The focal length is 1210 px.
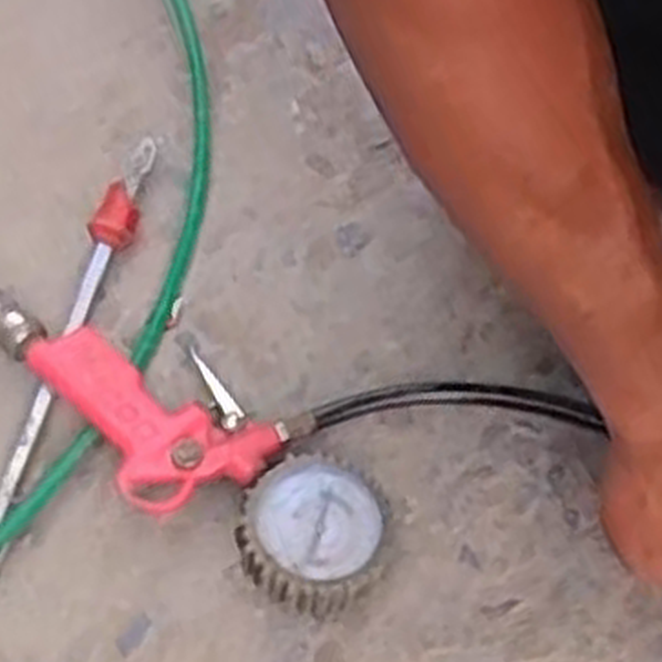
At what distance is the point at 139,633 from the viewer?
0.56m

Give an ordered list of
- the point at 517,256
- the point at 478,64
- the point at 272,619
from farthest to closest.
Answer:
the point at 272,619
the point at 517,256
the point at 478,64

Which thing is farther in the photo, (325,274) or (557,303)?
(325,274)

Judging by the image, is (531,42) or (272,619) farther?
(272,619)

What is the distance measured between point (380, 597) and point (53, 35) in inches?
14.63

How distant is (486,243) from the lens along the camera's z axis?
41.7cm

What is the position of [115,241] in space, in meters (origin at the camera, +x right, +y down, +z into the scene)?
(-0.111, -0.046, 0.623)

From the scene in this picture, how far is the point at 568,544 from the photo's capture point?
0.57m

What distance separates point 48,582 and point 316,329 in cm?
18.5

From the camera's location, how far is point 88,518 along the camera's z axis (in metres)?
0.58

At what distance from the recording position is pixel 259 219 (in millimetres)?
650

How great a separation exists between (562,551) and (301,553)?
127 mm

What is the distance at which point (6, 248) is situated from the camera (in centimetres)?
63.6

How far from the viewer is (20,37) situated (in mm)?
696

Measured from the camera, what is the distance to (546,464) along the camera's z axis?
1.940ft

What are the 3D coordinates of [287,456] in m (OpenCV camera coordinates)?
(-0.021, 0.059, 0.562)

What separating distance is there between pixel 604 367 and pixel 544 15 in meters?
0.14

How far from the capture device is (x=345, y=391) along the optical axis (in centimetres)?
61.2

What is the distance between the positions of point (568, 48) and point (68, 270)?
1.128 ft

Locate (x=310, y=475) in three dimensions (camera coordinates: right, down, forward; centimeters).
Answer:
(-0.9, 6.7, 55.7)

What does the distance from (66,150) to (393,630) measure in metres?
0.31

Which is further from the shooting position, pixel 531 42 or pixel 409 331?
pixel 409 331

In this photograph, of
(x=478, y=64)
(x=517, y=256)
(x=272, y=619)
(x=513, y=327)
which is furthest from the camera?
(x=513, y=327)
